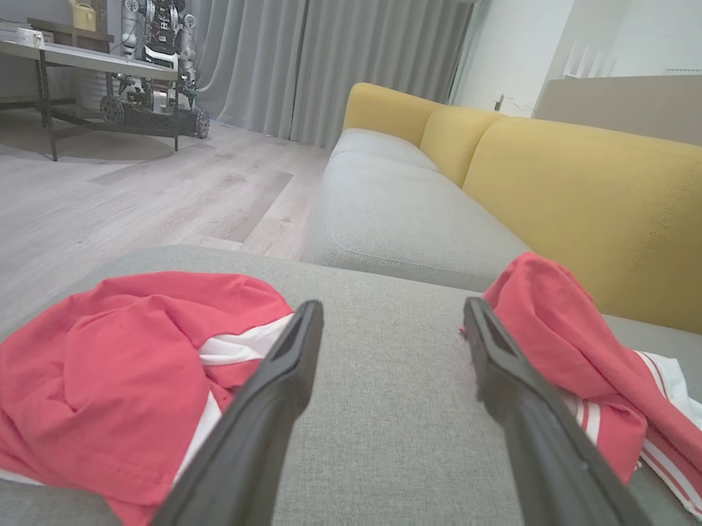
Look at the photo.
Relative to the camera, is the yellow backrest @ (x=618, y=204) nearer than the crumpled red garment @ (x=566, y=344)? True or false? False
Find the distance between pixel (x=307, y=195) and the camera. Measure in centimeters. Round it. 194 centimeters
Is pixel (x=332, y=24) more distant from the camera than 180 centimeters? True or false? True
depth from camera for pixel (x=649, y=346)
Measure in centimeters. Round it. 45 centimeters
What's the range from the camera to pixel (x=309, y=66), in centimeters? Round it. 309 centimeters
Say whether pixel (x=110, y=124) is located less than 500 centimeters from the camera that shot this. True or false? True
